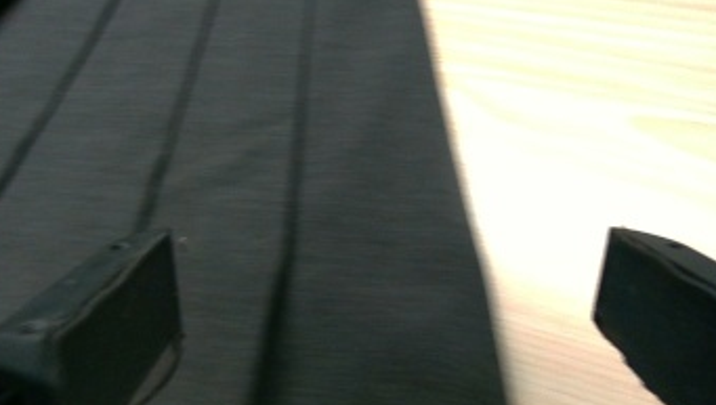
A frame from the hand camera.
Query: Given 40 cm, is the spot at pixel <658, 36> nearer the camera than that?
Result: Yes
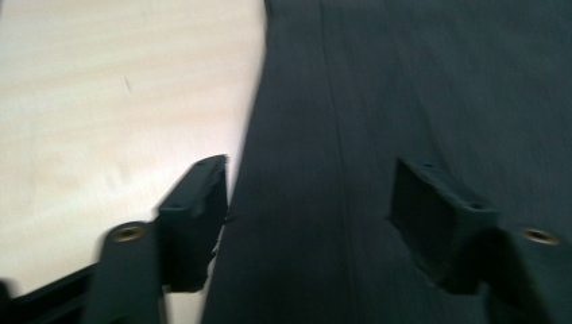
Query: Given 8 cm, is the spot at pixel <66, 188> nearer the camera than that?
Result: No
